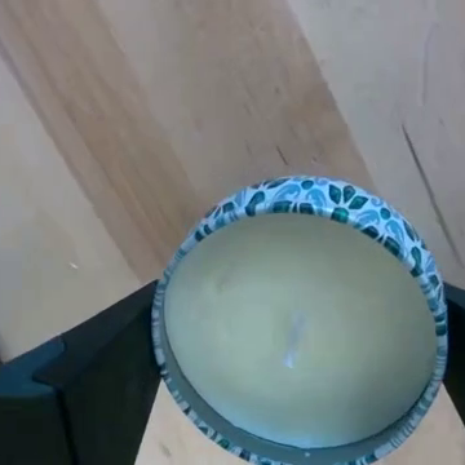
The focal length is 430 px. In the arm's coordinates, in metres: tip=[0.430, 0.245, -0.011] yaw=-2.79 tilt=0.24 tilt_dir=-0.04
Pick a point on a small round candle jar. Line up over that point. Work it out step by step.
Small round candle jar: pixel (300, 330)
Going straight down, the gripper lands at: (309, 304)
Error right in the picture ~ 0.001 m
Error up in the picture ~ 0.002 m
Picture right, in the arm's axes = (cos(yaw), sin(yaw)) = (cos(-2.79), sin(-2.79)) = (-0.939, -0.344)
Picture up, in the arm's axes = (-sin(yaw), cos(yaw)) = (0.344, -0.939)
Move = error right * picture right + error up * picture up = 0.001 * (-0.939, -0.344) + 0.002 * (0.344, -0.939) = (0.000, -0.002) m
New position = tip + move = (0.430, 0.245) + (0.000, -0.002) = (0.430, 0.243) m
Length of the move = sqrt(0.000**2 + (-0.002)**2) = 0.002 m
Lined up before the move (within 0.02 m)? 0.002 < 0.02, so yes
